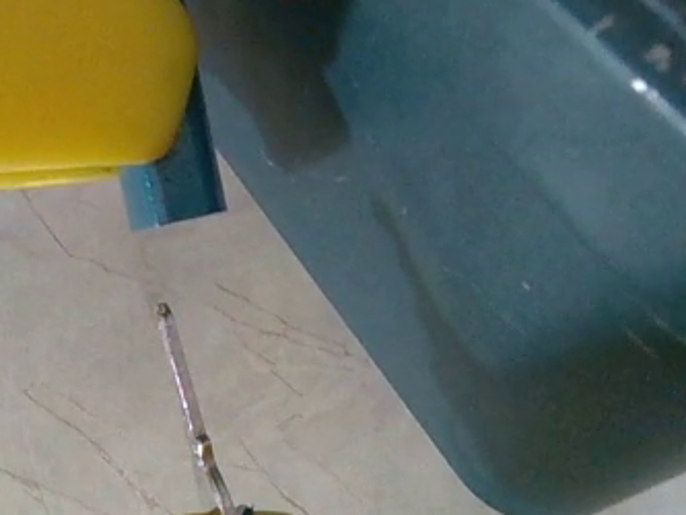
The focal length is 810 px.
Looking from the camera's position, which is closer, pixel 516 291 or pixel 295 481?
pixel 516 291

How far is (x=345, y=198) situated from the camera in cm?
9.8

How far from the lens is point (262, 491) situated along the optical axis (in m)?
0.154

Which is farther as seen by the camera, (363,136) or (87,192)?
(87,192)

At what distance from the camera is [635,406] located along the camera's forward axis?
73 millimetres

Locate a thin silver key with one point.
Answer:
[196, 410]

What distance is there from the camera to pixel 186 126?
0.083 metres

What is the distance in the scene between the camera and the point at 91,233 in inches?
6.92

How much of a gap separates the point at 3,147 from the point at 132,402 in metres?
0.110

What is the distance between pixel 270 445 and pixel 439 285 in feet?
0.265

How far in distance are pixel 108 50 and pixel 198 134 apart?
0.054ft

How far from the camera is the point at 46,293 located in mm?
174

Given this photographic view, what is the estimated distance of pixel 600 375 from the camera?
72mm

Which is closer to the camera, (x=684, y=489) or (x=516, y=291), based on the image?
(x=516, y=291)

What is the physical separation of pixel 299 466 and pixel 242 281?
0.128 feet

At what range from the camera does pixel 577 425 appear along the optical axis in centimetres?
8.0

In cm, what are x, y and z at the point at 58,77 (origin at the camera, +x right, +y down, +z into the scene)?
(-2.4, -1.5, 6.5)

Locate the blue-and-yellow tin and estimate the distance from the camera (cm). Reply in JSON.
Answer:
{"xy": [561, 174], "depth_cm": 5.4}

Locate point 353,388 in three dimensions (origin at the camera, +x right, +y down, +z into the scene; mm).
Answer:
(2, 25, 156)
